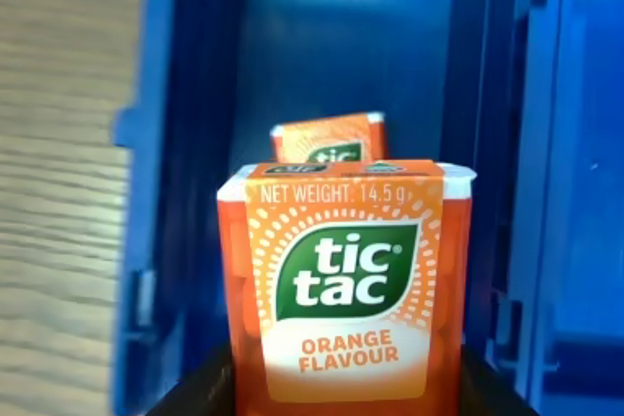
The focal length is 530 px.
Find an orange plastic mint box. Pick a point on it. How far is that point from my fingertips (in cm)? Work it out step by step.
Where the fingertips would meet: at (338, 376), depth ≈ 9.6 cm
Orange plastic mint box: at (342, 230), depth ≈ 7.9 cm
Ahead = object depth - fingertip depth = 7.9 - 9.6 = -1.7 cm
Right of the fingertips ≈ 0.1 cm
Down from the fingertips ≈ -2.8 cm
Total distance = sqrt(ahead^2 + right^2 + down^2) = sqrt((-1.7)^2 + 0.1^2 + (-2.8)^2) = 3.3 cm
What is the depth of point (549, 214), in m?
0.12
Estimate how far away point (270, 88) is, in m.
0.20
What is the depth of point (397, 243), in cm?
7.9
